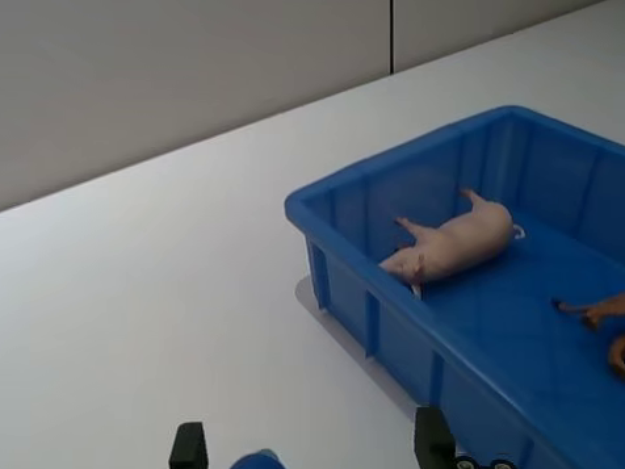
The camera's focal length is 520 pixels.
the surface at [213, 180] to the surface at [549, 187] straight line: 25.9 centimeters
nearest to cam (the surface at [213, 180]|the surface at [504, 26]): the surface at [213, 180]
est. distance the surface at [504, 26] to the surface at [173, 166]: 46.3 centimeters
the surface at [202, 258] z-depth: 36.1 centimeters
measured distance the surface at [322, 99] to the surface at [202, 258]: 28.6 centimeters
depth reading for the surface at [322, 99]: 57.8 centimeters
